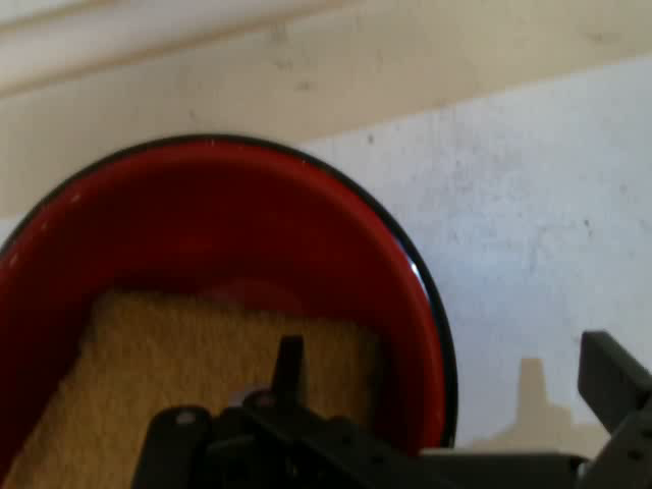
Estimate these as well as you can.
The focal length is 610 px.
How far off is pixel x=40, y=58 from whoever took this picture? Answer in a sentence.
The range from the camera to pixel x=40, y=58 is 10.8 inches.

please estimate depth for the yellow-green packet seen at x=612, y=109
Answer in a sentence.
I don't see a yellow-green packet.

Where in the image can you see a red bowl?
x=306, y=219

